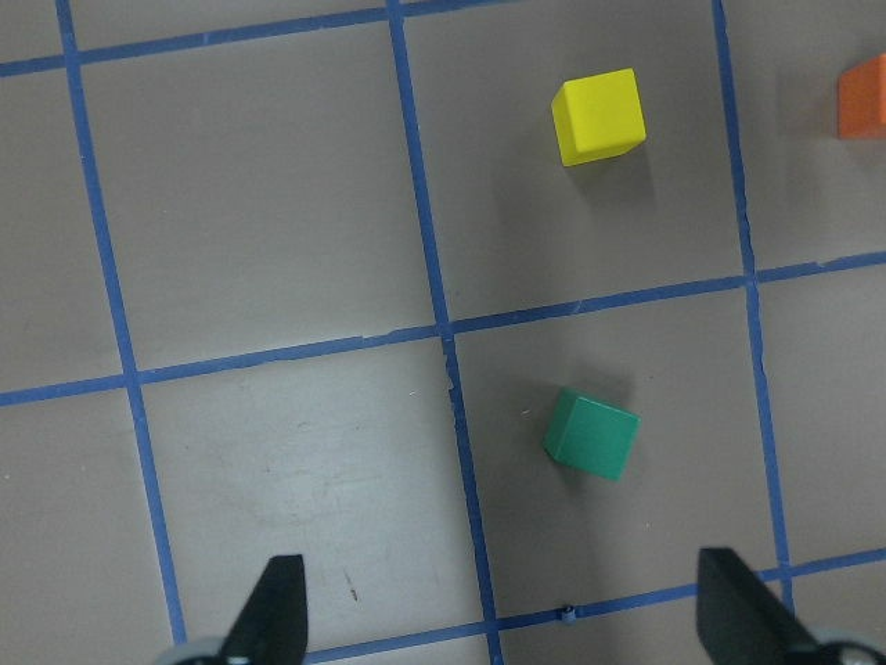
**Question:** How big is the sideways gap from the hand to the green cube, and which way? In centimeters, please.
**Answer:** 8.6 cm to the right.

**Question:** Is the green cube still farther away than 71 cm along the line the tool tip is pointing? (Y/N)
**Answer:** N

